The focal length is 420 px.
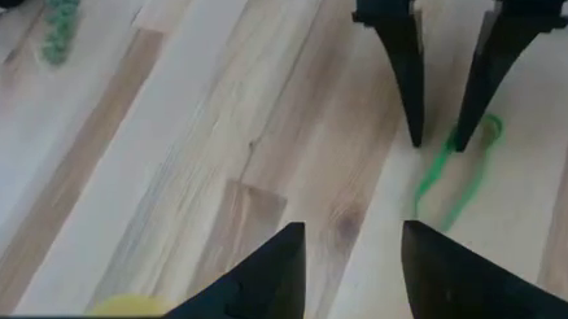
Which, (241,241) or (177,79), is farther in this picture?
(177,79)

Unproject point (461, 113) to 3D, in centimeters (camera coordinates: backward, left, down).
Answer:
(-20.4, -8.9, -2.3)

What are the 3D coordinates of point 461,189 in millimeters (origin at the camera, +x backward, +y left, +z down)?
(-212, -93, 16)

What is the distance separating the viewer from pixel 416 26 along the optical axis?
0.640 ft

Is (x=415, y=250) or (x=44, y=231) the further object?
(x=44, y=231)

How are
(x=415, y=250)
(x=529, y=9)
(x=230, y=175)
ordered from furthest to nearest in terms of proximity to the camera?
(x=230, y=175)
(x=529, y=9)
(x=415, y=250)

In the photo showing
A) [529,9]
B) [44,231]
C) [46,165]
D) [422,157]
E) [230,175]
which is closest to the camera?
[529,9]

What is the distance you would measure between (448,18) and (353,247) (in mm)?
153

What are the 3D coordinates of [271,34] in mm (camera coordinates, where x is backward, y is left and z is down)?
(-285, 8, -84)

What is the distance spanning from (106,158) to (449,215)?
21.4cm

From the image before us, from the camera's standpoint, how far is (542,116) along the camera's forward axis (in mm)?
215

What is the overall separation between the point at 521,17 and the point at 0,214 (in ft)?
1.05

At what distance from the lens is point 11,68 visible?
33.9 centimetres

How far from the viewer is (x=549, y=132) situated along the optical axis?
211 mm

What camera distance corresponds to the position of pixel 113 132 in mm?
289

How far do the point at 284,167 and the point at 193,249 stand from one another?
0.07 meters

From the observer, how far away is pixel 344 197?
0.749 ft

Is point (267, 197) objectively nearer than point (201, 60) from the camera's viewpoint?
Yes

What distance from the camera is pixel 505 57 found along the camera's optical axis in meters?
0.18

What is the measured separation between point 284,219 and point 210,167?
0.06 metres

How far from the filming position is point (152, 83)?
0.30 m

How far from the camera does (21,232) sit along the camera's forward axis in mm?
277

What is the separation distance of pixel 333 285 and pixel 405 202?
0.06m
